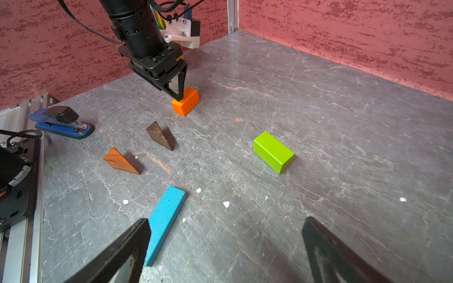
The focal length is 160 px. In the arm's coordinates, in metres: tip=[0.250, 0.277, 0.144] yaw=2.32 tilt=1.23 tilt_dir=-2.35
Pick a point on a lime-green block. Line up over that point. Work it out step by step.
Lime-green block: at (269, 148)
Going straight down, the gripper lands at: (236, 266)
Error right in the image: about 0.060 m
Error up in the image: about 0.135 m
Image right, in the arm's axes = (cos(yaw), sin(yaw)) = (cos(2.32), sin(2.32)) = (-0.681, 0.732)
Image up, in the arm's axes = (-sin(yaw), cos(yaw)) = (-0.732, -0.681)
Move = error right * image right + error up * image up = 0.060 * (-0.681, 0.732) + 0.135 * (-0.732, -0.681) = (-0.140, -0.048) m
New position = tip + move = (0.250, 0.277) + (-0.140, -0.048) = (0.110, 0.229) m
Distance to move = sqrt((-0.140)^2 + (-0.048)^2) = 0.148 m
Lined up before the move (within 0.02 m)? 0.148 >= 0.02, so no
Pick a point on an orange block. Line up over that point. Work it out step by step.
Orange block: at (183, 106)
Going straight down, the gripper lands at: (236, 266)
Error right in the image: about -0.104 m
Error up in the image: about 0.260 m
Image right, in the arm's axes = (cos(yaw), sin(yaw)) = (cos(2.32), sin(2.32)) = (-0.681, 0.732)
Image up, in the arm's axes = (-sin(yaw), cos(yaw)) = (-0.732, -0.681)
Move = error right * image right + error up * image up = -0.104 * (-0.681, 0.732) + 0.260 * (-0.732, -0.681) = (-0.119, -0.253) m
New position = tip + move = (0.250, 0.277) + (-0.119, -0.253) = (0.131, 0.024) m
Distance to move = sqrt((-0.119)^2 + (-0.253)^2) = 0.280 m
Lined up before the move (within 0.02 m)? 0.280 >= 0.02, so no
